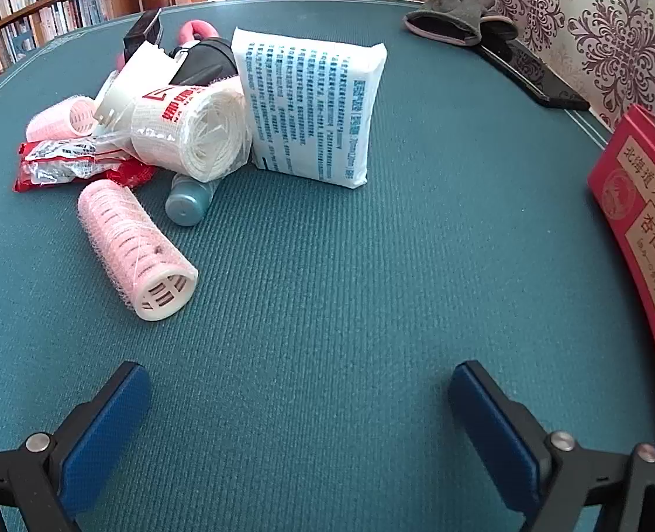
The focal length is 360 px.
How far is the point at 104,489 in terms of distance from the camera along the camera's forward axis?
0.08 meters

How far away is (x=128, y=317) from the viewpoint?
12.4cm

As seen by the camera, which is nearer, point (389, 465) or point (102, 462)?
point (102, 462)

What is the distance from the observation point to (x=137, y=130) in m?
0.13

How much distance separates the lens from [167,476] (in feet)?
0.30

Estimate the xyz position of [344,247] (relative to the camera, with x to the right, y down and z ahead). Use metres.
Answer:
(0.007, -0.008, 0.148)

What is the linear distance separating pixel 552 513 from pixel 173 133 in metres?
0.16

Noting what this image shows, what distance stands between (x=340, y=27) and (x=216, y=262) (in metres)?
0.33

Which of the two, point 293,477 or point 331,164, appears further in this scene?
point 331,164

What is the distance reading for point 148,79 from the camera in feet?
0.45

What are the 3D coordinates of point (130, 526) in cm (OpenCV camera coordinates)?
(-6.0, 8.3, 7.8)

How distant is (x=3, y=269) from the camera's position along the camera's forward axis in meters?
0.13

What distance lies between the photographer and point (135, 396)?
0.307 feet

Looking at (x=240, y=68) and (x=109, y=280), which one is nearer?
(x=240, y=68)

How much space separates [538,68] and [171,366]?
413 millimetres

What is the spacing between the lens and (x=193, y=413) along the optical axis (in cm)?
10.5

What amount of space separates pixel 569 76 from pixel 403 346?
1.332ft

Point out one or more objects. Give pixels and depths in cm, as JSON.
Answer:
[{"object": "grey-blue bottle", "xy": [187, 201], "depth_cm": 14.1}, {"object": "bandage roll", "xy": [189, 131], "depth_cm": 12.0}, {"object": "grey glove", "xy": [454, 13], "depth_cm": 31.9}, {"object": "white gauze pack", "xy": [312, 107], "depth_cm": 12.1}]
